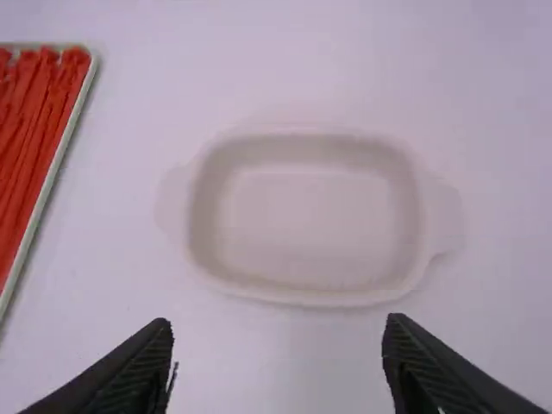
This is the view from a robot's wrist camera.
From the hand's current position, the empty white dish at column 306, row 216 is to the right.
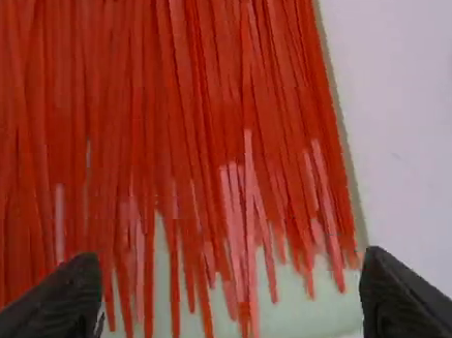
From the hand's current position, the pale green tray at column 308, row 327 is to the right.
